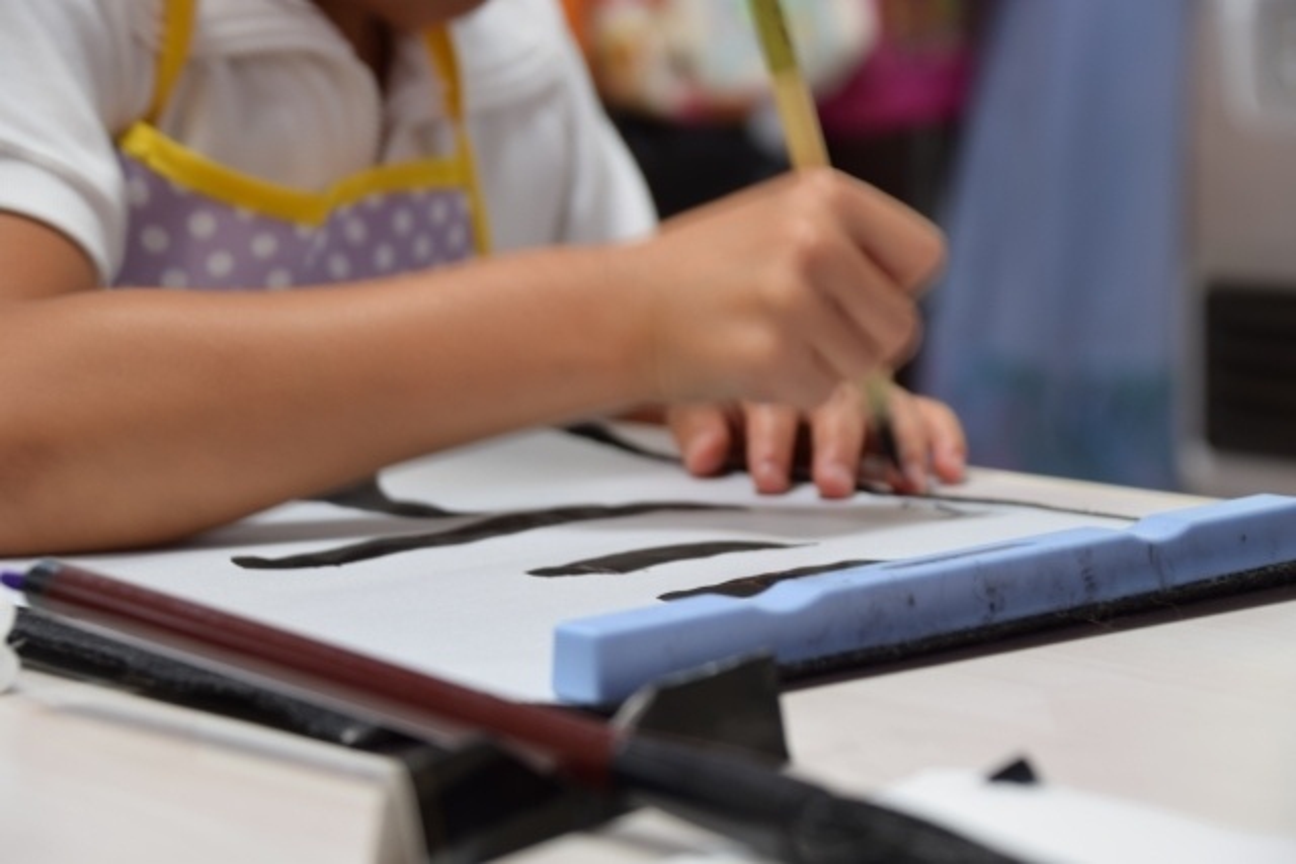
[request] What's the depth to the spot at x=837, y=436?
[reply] Relative to the camera, the spot at x=837, y=436 sits at a depth of 43.8in.
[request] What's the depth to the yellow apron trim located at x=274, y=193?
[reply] Relative to the camera, the yellow apron trim located at x=274, y=193 sits at a depth of 46.6in.
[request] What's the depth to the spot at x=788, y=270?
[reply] Relative to the camera, the spot at x=788, y=270 sits at a depth of 39.6in.
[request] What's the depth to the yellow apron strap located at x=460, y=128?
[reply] Relative to the camera, the yellow apron strap located at x=460, y=128 sits at a depth of 49.9in.
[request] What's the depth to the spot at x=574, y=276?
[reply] Relative to the camera, the spot at x=574, y=276 sits at a depth of 40.8in.
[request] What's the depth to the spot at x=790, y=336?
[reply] Relative to the camera, the spot at x=790, y=336 sits at a depth of 39.9in.
